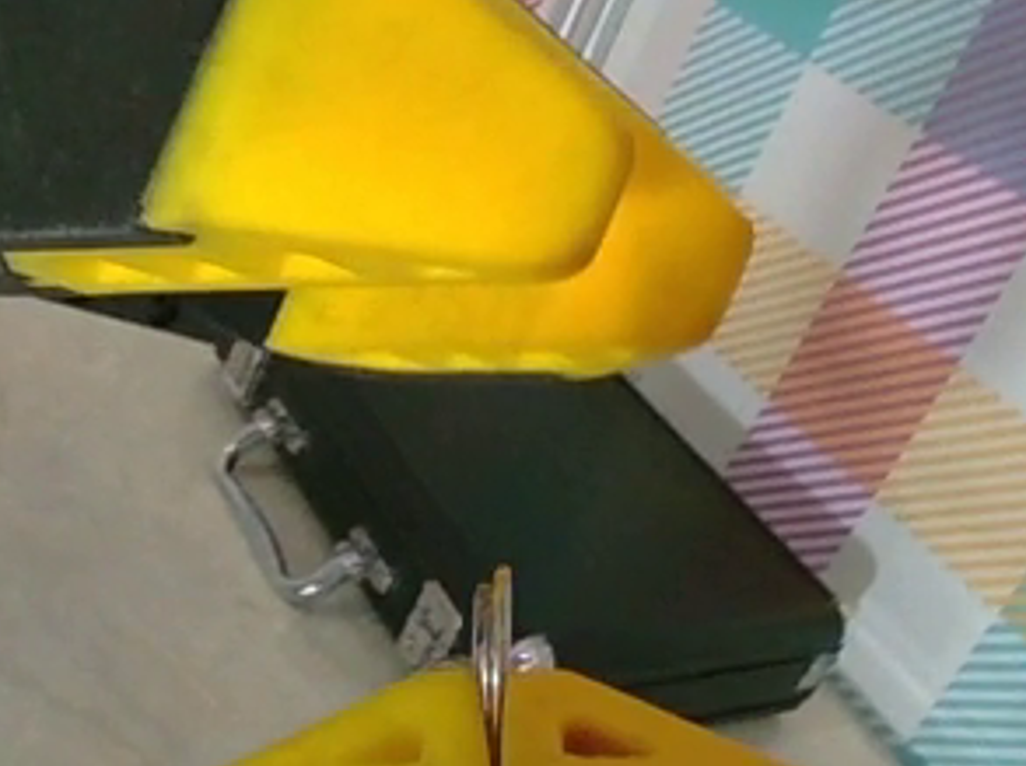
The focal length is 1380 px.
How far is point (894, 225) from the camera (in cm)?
73.5
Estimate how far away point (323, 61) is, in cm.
11.4
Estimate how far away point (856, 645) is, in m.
0.727
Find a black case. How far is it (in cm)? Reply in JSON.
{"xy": [656, 585], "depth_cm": 59.0}
